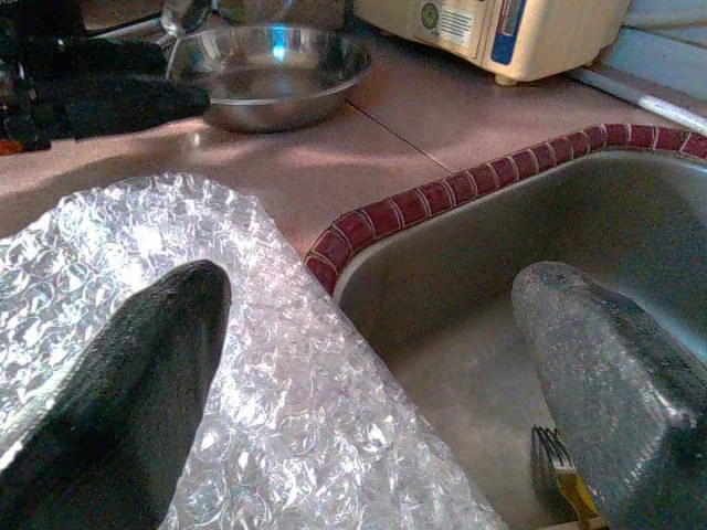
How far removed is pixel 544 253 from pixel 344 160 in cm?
19.2

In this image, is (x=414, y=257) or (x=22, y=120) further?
(x=414, y=257)

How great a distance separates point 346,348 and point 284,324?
23mm

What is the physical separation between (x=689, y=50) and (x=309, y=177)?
35.0 centimetres

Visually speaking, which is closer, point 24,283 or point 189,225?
point 24,283

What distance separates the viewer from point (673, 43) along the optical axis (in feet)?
1.232

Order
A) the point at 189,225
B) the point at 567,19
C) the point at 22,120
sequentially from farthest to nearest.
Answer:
1. the point at 567,19
2. the point at 22,120
3. the point at 189,225

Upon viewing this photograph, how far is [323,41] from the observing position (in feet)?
1.188

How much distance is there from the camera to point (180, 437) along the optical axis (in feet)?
0.235

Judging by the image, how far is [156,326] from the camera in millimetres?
69

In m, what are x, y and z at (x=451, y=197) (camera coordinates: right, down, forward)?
(0.059, -0.037, 0.265)

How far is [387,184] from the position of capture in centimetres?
26.1

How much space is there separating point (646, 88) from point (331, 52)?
0.274 meters

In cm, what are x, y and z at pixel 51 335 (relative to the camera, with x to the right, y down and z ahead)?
(-8.6, 2.2, 12.5)

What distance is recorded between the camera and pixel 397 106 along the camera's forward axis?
338mm

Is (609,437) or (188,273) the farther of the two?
(188,273)

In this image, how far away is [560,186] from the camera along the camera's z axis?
0.319 m

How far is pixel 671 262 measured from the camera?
1.117 feet

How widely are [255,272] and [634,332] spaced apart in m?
0.125

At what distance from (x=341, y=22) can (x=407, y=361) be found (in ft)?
1.110

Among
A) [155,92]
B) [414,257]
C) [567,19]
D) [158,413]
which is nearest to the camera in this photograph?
[158,413]

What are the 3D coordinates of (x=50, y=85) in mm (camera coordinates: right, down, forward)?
(-136, -78, 196)

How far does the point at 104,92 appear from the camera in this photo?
0.210m
